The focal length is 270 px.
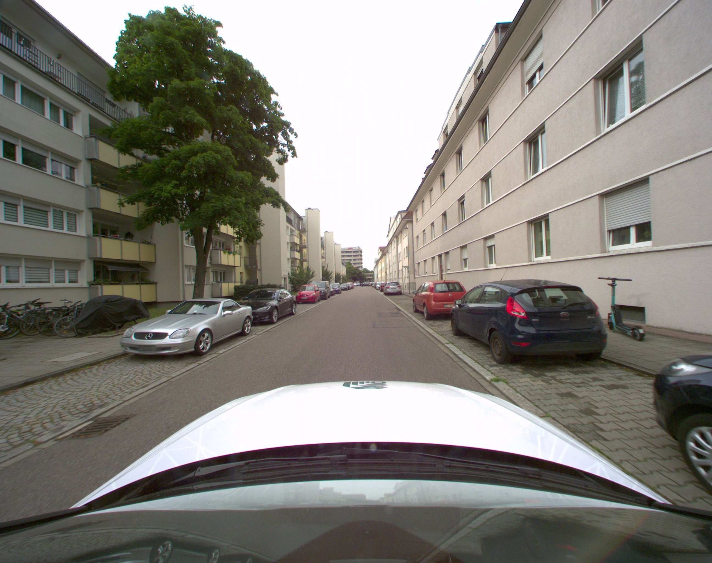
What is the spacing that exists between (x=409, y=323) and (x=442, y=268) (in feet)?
40.9

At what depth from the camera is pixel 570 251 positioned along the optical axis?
25.8 ft

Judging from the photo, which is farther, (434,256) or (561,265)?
(434,256)

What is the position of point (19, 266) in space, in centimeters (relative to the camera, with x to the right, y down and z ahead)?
(-1556, -61, 1214)

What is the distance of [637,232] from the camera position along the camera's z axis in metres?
6.56

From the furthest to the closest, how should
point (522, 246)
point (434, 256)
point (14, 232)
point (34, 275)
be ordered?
point (434, 256), point (34, 275), point (14, 232), point (522, 246)

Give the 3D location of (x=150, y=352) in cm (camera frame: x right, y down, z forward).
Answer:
(-460, 156, 582)

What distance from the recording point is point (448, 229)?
19052 mm

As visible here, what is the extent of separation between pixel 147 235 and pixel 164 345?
17.2m

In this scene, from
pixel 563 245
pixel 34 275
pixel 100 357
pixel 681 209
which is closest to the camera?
pixel 681 209

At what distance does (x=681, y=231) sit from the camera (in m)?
5.15

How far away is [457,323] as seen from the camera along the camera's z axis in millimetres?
6921

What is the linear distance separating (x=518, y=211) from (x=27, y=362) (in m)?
14.7

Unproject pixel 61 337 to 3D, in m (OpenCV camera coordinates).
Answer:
(-9.27, 1.77, 8.23)

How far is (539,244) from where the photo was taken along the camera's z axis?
10.0 m

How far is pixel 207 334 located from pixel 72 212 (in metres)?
15.1

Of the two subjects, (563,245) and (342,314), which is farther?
(342,314)

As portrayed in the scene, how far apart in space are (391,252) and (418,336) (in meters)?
53.6

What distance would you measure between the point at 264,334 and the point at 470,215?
12.5m

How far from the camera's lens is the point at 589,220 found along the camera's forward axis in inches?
284

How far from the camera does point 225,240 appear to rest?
26.0m

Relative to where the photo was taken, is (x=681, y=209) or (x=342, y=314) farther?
(x=342, y=314)

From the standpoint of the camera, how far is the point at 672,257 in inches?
209
